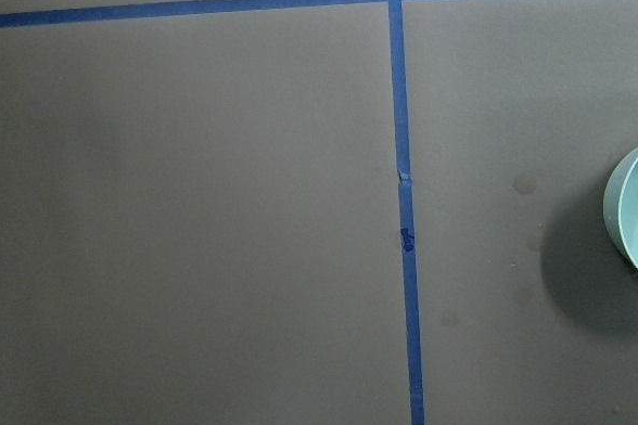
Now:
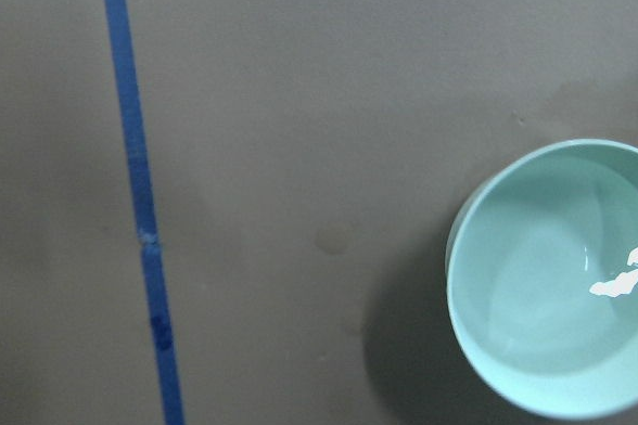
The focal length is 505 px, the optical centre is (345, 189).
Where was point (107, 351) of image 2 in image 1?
[371, 250]
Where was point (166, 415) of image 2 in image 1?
[405, 296]
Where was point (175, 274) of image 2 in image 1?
[419, 201]
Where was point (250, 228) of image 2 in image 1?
[470, 173]
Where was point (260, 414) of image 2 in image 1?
[467, 301]
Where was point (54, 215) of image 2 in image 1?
[346, 158]
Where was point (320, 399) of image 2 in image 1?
[508, 294]
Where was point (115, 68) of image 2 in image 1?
[393, 65]
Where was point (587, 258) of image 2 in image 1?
out of view
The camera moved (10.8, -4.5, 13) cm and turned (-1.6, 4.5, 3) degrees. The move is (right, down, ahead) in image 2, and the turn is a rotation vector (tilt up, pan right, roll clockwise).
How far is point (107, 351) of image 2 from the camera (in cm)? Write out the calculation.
Match in image 1: (371, 250)
Lens distortion: small
Without the rotation = (371, 250) rotated by (1.6, -4.5, -3) degrees = (334, 235)
Disparity in x = 334 − 107 = 227 px
Pixels from centre = 334 − 345 = -11 px
Depth = (focal length × move right − pixels from centre × move ahead) / disparity = (505 × 10.8 − (-11) × 13) / 227 = (5454 − (-143)) / 227 = 5597 / 227 = 24.7 cm
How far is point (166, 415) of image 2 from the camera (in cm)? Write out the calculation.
Match in image 1: (405, 296)
Lens distortion: small
Without the rotation = (405, 296) rotated by (1.6, -4.5, -3) degrees = (370, 278)
Disparity in x = 370 − 166 = 204 px
Pixels from centre = 370 − 345 = 25 px
Depth = (focal length × move right − pixels from centre × move ahead) / disparity = (505 × 10.8 − 25 × 13) / 204 = (5454 − 325) / 204 = 5129 / 204 = 25.1 cm
